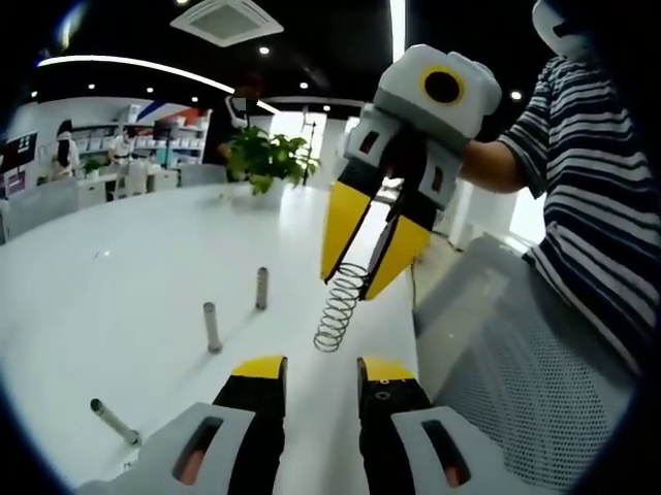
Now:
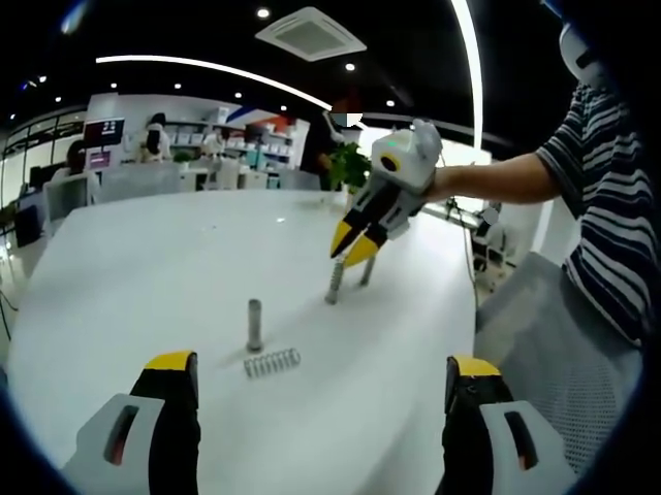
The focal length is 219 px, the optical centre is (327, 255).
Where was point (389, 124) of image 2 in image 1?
[301, 106]
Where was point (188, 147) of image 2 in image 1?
[99, 153]
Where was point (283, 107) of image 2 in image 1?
[194, 98]
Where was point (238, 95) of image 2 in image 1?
[149, 90]
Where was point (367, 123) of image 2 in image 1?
[278, 107]
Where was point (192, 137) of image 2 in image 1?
[103, 141]
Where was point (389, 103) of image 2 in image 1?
[303, 85]
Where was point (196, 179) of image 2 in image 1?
[106, 188]
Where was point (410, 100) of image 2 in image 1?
[326, 81]
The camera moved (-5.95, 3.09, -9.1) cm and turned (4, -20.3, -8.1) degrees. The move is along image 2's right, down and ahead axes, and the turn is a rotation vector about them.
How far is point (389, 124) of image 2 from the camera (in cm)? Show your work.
Same point in image 1: (301, 106)
Lens distortion: too large to triangulate
Estimated depth ~ 435.4 cm
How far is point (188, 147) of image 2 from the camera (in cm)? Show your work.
Same point in image 1: (99, 153)
Lens distortion: too large to triangulate
Estimated depth ~ 345.7 cm
